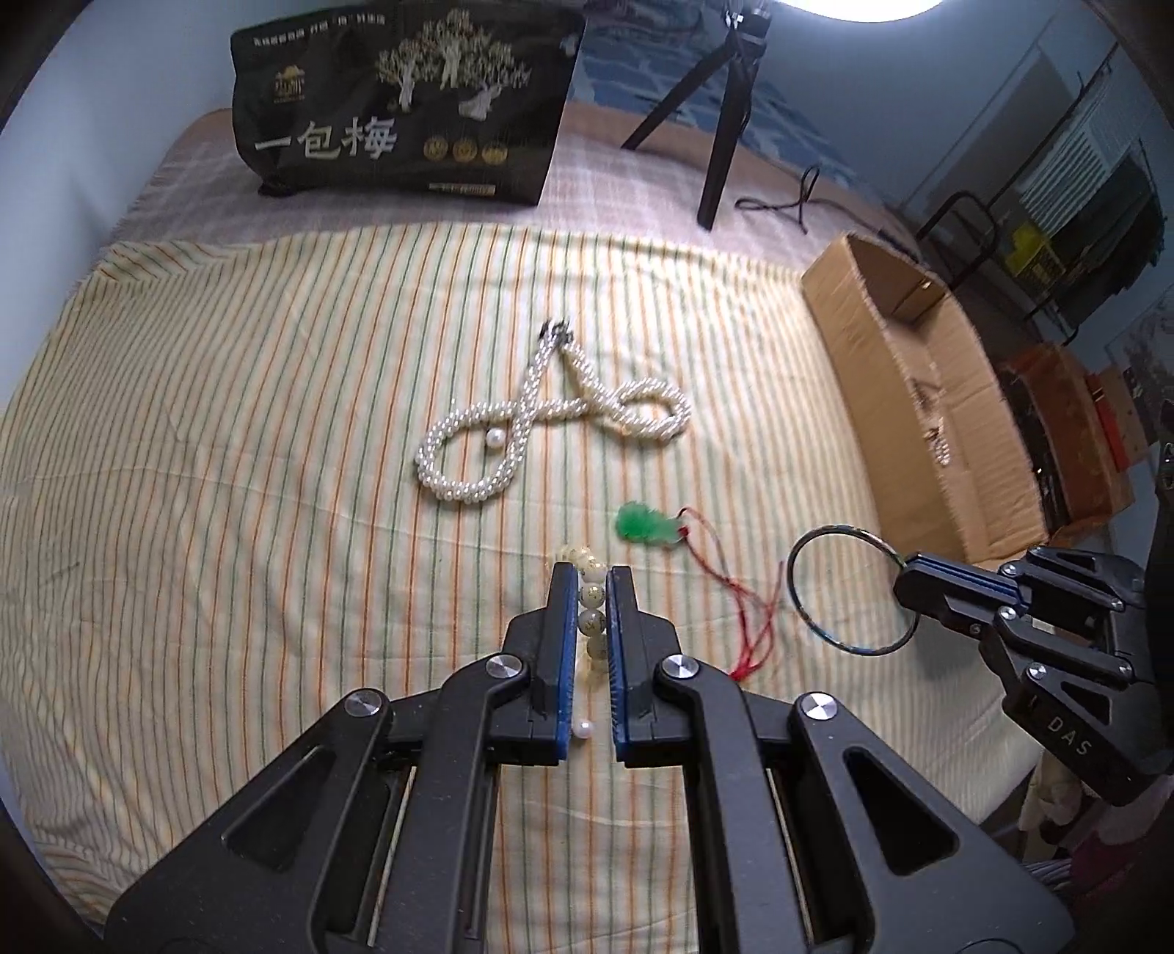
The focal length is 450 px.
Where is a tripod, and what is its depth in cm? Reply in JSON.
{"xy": [727, 111], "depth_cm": 26.6}
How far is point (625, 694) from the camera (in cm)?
7.4
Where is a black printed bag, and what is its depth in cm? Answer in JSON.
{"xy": [404, 103], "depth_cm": 20.0}
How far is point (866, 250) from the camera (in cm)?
28.4
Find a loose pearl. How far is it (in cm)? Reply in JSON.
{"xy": [584, 729], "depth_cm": 16.2}
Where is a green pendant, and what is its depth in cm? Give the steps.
Location: (646, 525)
Edges: (614, 518), (679, 531)
Span in pixels = sqrt((679 - 614)^2 + (531 - 518)^2) = 66 px
Physical span: about 3.1 cm
Depth = focal length * physical span / span in pixels = 450 * 3.1 / 66 = 21.1 cm
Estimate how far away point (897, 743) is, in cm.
18.8
